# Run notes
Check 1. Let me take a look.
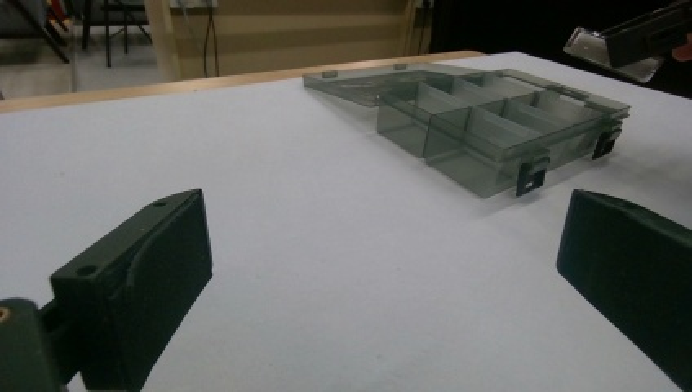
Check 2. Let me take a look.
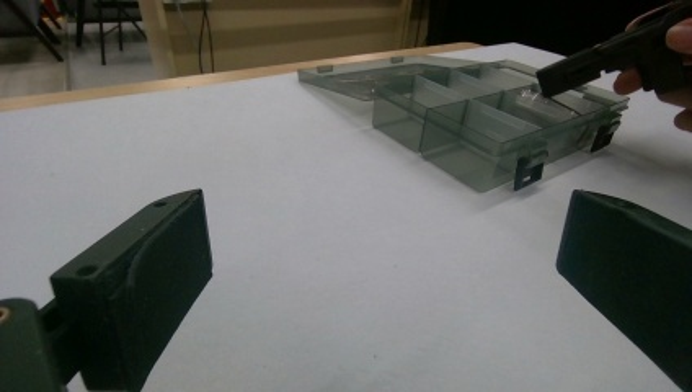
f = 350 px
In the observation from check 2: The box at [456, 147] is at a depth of 251 millimeters.
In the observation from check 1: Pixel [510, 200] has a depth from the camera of 252 millimeters.
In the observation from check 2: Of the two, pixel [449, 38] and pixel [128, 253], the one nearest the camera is pixel [128, 253].
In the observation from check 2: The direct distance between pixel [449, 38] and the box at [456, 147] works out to 1436 millimeters.
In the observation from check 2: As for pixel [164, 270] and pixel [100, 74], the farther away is pixel [100, 74].
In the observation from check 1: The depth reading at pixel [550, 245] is 213 millimeters.
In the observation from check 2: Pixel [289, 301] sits 163 millimeters from the camera.
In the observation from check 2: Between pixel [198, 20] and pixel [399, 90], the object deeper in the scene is pixel [198, 20].
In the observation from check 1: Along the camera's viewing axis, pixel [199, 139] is 290 millimeters out.
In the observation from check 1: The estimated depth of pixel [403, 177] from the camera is 266 millimeters.
